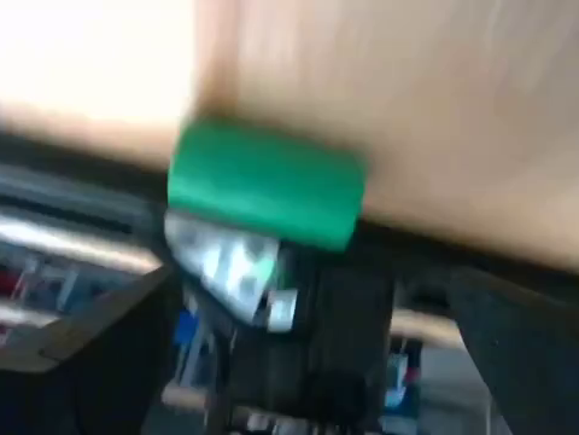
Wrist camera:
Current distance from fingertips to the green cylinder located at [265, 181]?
38 millimeters
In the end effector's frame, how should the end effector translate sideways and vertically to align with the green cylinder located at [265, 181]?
14 millimeters to the left, then 25 millimeters up
